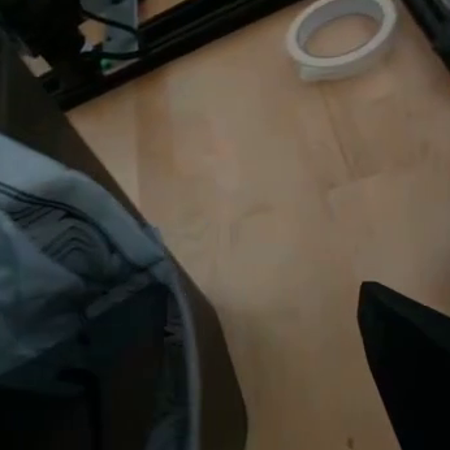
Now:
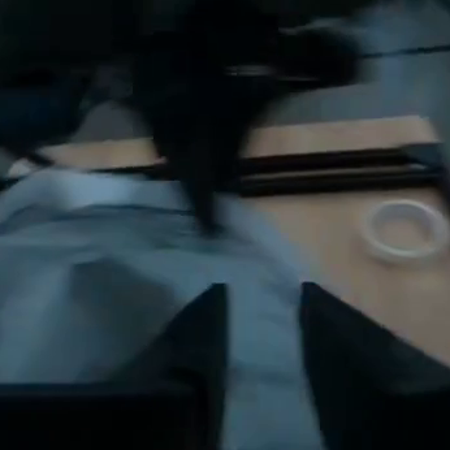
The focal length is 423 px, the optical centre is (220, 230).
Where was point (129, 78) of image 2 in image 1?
moved
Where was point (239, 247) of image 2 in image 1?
moved
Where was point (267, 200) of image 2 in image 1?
[178, 61]
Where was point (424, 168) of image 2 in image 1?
out of view
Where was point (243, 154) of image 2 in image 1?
moved
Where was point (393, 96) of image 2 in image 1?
out of view
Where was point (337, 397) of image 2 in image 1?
on the gripper
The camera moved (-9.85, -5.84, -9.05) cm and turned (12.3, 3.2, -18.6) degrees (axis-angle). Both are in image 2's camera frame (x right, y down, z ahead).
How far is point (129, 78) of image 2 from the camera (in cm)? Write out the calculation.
Match in image 1: it moved, so can't triangulate
Depth by eye ≈ 17.9 cm
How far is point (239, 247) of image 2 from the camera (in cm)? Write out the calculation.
Match in image 1: it moved, so can't triangulate
Depth by eye ≈ 20.3 cm
